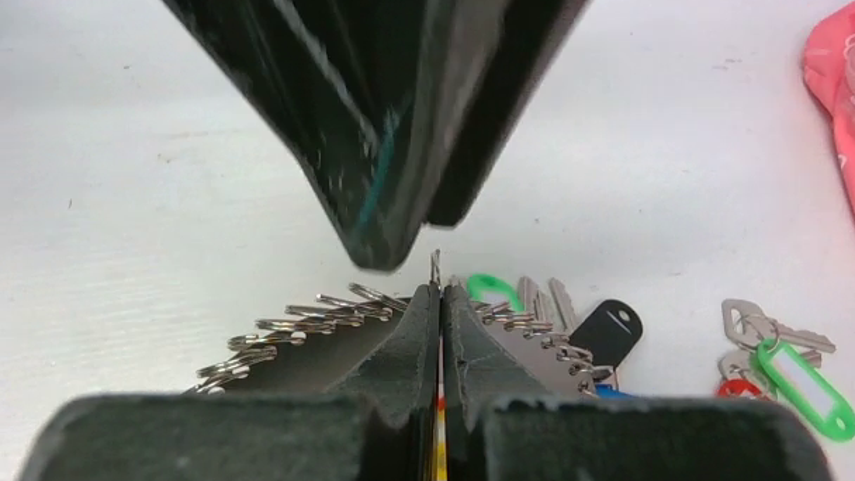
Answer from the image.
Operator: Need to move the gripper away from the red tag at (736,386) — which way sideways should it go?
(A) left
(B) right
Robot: (A)
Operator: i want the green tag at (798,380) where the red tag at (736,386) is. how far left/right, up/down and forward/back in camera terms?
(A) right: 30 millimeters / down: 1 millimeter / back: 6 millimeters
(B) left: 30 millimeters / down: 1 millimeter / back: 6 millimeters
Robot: (B)
